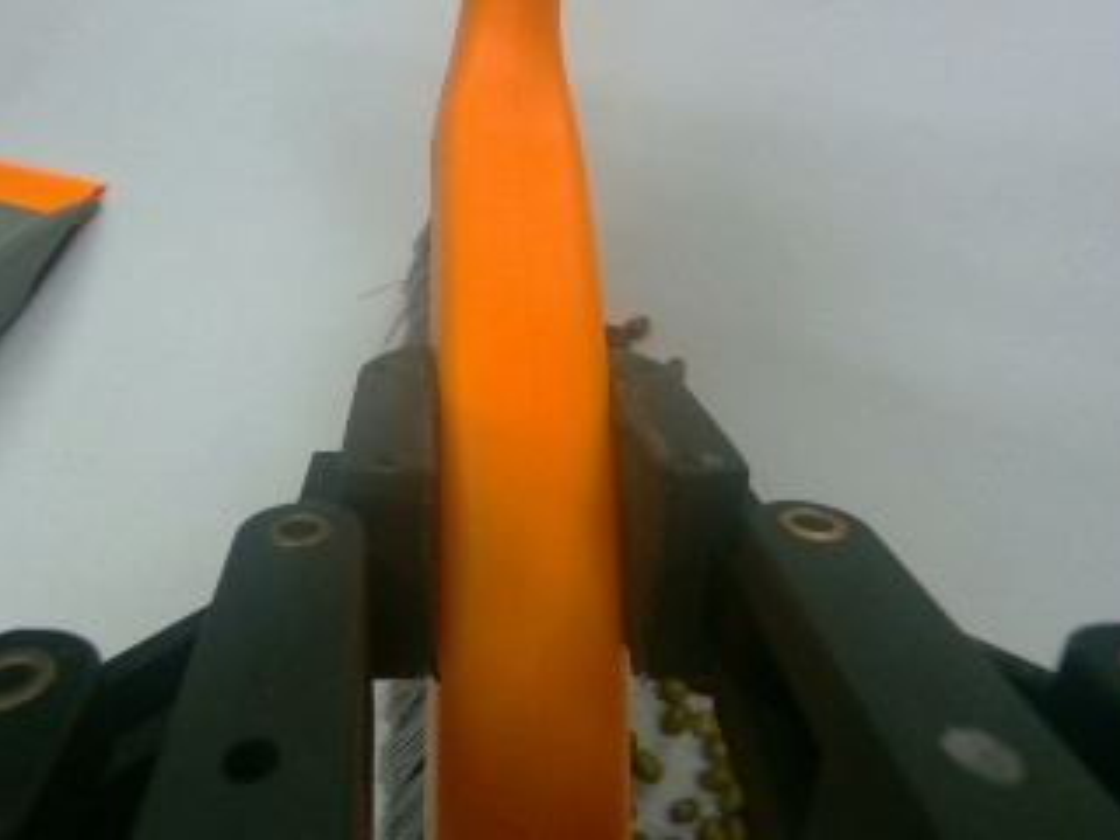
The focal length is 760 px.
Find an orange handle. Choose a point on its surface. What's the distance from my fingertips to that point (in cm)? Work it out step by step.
Where the fingertips would meet: pixel (514, 464), depth ≈ 11.2 cm
Orange handle: pixel (530, 778), depth ≈ 7.8 cm
Forward = object depth − fingertip depth = 7.8 − 11.2 = -3.4 cm
Right of the fingertips ≈ -0.1 cm
Down from the fingertips ≈ 3.0 cm
Total distance = √(forward² + right² + down²) = √((-3.4)² + (-0.1)² + 3.0²) = 4.5 cm
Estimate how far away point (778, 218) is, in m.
0.17
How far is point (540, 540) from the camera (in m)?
0.09
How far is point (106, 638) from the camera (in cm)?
16.3
